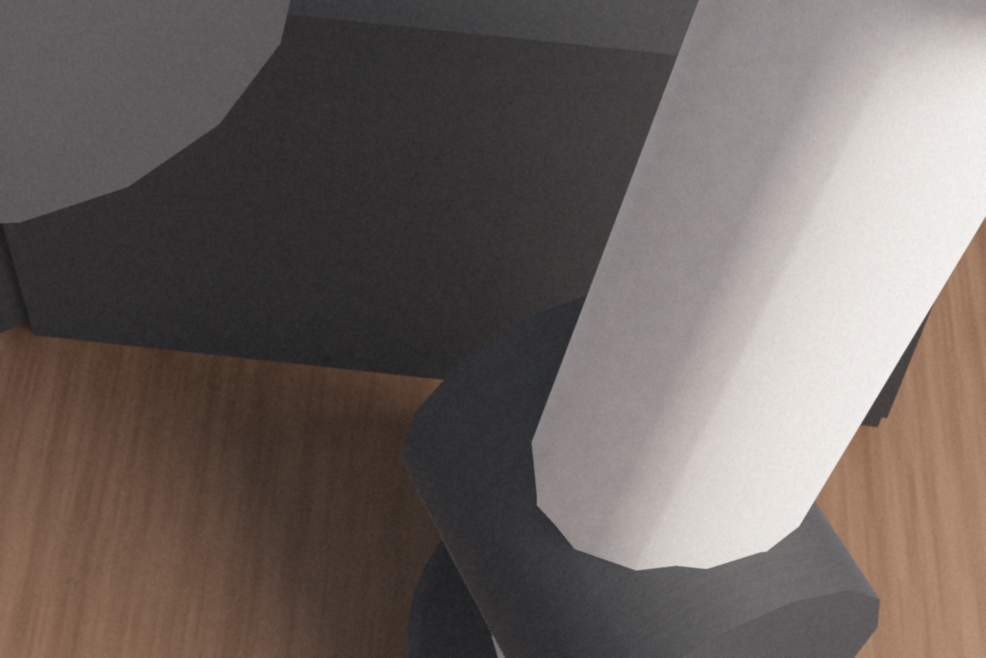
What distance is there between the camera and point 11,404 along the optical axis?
68.3cm

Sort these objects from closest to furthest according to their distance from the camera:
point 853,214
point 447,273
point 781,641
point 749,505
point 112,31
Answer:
point 112,31 → point 853,214 → point 749,505 → point 781,641 → point 447,273

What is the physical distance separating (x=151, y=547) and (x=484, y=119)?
0.647 feet

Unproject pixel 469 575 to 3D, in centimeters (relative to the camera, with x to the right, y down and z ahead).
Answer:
(-0.7, 7.0, 53.7)

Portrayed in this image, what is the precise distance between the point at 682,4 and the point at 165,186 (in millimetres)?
182

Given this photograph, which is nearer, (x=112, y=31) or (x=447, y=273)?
(x=112, y=31)

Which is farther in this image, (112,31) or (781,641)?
(781,641)

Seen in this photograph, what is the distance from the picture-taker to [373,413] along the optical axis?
0.69 m

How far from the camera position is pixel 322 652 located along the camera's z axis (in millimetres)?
634

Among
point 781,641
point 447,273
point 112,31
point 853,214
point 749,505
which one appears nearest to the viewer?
point 112,31

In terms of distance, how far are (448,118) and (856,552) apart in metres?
0.22

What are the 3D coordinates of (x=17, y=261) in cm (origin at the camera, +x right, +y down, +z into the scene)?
(-16.7, -2.4, 66.3)

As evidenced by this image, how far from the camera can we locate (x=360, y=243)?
0.63 meters

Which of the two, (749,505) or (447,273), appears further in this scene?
(447,273)

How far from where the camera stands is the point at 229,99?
370mm

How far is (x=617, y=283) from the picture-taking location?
446 millimetres

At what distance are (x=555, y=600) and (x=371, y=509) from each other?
172mm

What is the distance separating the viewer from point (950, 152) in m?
0.37

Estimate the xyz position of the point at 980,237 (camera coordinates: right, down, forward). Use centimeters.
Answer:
(19.3, -3.6, 74.6)

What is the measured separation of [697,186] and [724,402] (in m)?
0.06

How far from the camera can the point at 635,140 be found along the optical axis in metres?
0.58

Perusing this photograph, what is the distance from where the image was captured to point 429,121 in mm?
579

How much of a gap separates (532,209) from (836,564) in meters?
0.17
